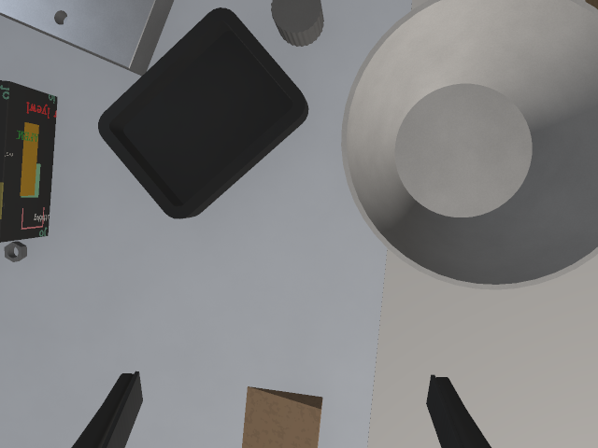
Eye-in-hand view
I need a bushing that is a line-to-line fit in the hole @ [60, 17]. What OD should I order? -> 9 millimetres
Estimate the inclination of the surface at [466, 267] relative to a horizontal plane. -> 70 degrees
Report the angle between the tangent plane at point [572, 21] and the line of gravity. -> 17 degrees
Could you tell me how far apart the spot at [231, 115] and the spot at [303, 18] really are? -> 78 millimetres
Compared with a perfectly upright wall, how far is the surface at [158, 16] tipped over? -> 0 degrees
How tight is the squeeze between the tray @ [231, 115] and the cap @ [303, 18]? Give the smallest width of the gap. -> 15 millimetres
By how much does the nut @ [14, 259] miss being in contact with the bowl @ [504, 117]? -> 248 millimetres
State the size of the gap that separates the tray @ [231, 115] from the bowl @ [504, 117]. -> 45 millimetres
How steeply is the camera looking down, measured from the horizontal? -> 83 degrees
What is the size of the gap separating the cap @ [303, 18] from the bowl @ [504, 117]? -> 59 millimetres
